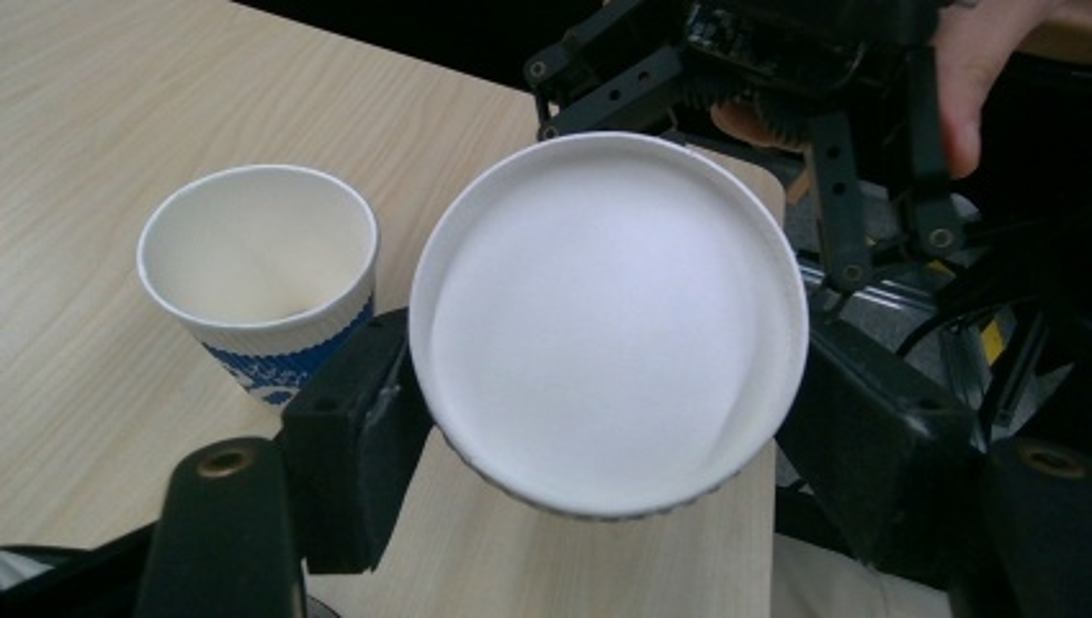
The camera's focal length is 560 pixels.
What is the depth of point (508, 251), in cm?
8.2
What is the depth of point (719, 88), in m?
0.168
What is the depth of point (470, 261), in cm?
8.2
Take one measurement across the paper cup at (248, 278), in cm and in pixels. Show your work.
Real size ≈ 7.7 cm
Opposite edges: (193, 334), (344, 183)
Apparent size = sqrt((344 - 193)^2 + (334 - 183)^2) = 214 px
